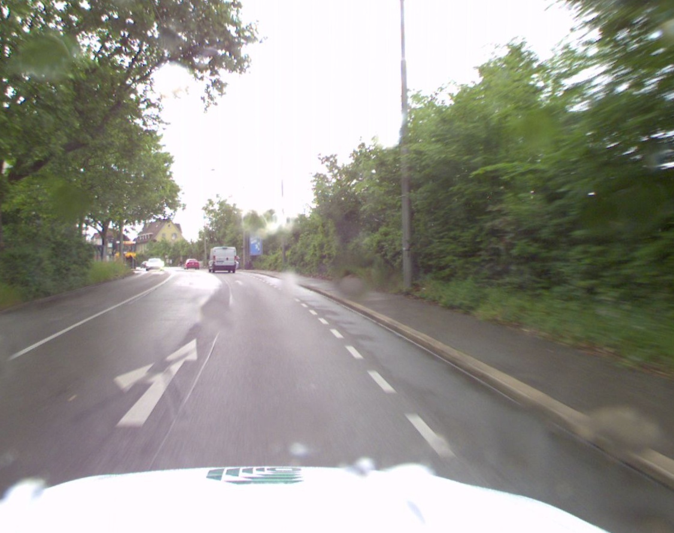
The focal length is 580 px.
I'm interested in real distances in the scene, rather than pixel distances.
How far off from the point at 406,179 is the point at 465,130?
371 cm

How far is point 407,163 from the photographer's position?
16334mm

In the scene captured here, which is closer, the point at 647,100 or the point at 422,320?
the point at 647,100

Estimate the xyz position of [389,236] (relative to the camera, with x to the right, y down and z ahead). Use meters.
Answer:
(1.70, -1.06, 20.99)

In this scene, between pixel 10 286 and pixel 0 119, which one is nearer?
pixel 0 119

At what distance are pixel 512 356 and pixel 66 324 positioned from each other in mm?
8771

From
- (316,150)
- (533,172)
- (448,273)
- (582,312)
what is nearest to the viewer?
(582,312)

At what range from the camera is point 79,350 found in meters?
8.56

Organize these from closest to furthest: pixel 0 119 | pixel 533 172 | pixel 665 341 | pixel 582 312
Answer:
pixel 665 341
pixel 582 312
pixel 533 172
pixel 0 119

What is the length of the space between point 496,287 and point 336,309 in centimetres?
418

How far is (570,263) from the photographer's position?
1027 cm

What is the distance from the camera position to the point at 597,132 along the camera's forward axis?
826 centimetres

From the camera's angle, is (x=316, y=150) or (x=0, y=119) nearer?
(x=0, y=119)

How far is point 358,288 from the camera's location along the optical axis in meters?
21.4

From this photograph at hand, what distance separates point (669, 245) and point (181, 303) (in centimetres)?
1227

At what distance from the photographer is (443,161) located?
15.5m

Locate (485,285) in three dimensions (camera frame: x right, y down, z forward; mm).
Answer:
(3246, 413, 14030)

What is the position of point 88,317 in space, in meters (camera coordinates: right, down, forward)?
(-5.90, 1.20, 12.99)

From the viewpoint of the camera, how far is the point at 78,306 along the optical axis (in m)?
16.3

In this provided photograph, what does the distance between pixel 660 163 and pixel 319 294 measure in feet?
45.1

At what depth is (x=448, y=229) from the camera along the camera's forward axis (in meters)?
16.2

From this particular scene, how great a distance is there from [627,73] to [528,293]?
4.96m

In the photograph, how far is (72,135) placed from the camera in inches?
718
